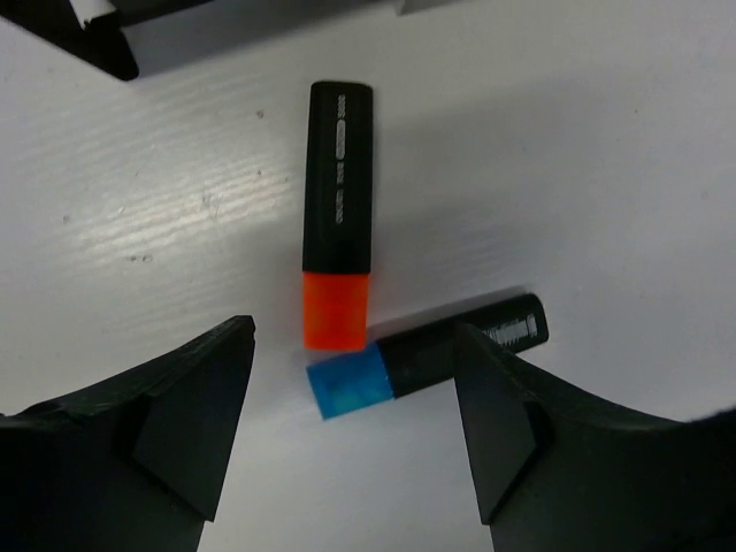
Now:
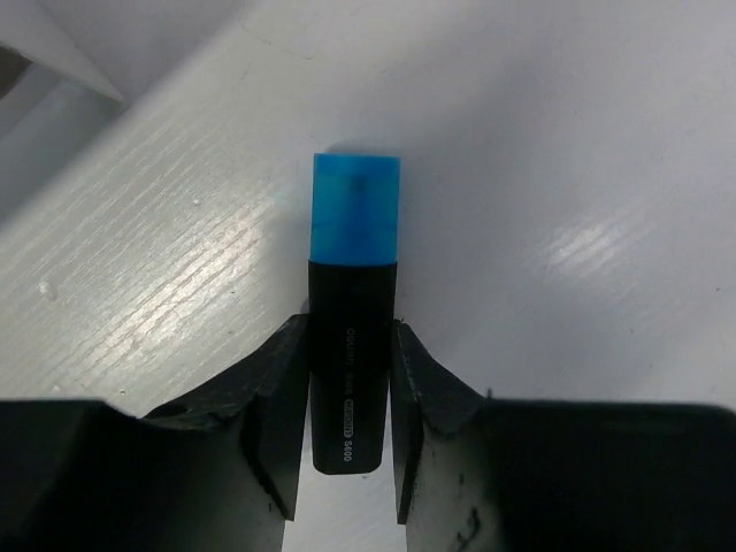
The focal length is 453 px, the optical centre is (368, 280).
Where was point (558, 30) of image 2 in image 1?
out of view
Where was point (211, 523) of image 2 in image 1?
on the gripper
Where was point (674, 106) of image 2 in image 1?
out of view
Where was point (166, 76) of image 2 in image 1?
out of view
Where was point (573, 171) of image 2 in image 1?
out of view
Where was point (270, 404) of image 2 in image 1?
on the gripper
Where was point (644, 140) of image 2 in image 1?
out of view
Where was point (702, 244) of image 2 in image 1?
out of view
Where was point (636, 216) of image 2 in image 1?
out of view
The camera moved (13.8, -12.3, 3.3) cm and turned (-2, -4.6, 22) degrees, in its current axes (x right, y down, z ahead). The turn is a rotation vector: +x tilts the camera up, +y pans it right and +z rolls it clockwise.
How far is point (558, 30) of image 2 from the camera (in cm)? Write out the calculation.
Match in image 1: out of view, so can't triangulate
Depth ~ 14.0 cm
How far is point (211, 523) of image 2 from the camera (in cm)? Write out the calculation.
Match in image 1: it moves with the camera, so can't triangulate
Depth ~ 6.3 cm
